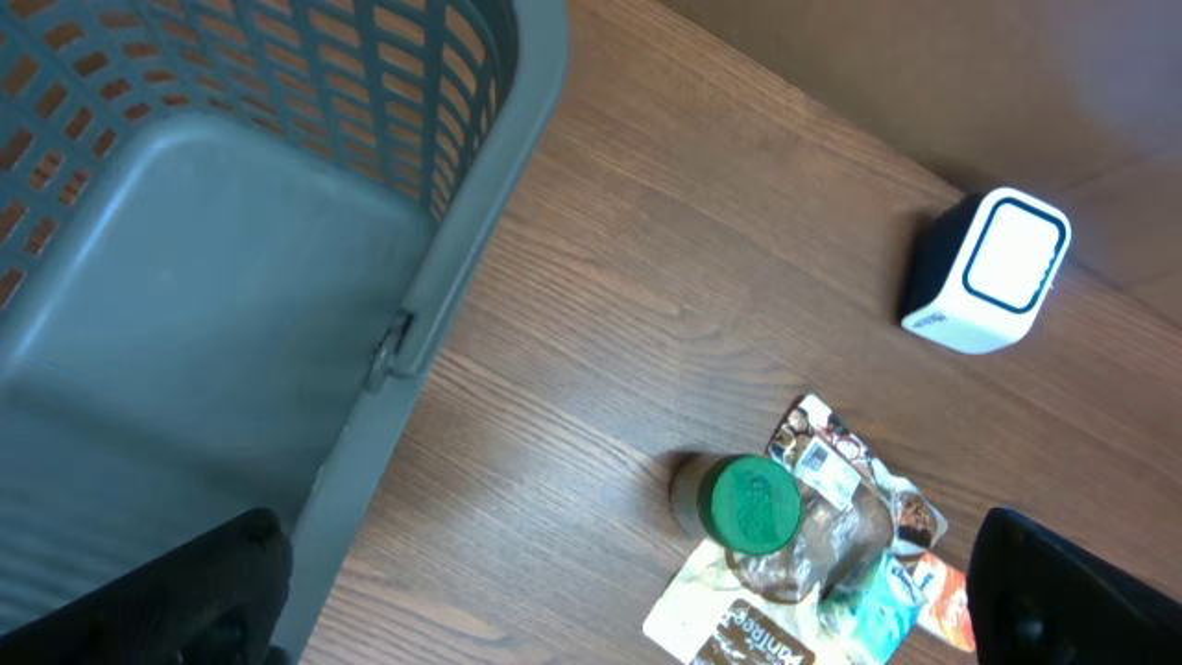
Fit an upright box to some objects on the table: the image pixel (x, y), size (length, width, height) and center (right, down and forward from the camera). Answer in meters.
jar with green lid: [745, 503], [0.073, 0.062, 0.086], [0.097, 0.122, 0.439] m
white and navy box: [983, 272], [0.118, 0.092, 0.089], [0.334, -0.048, 0.518] m

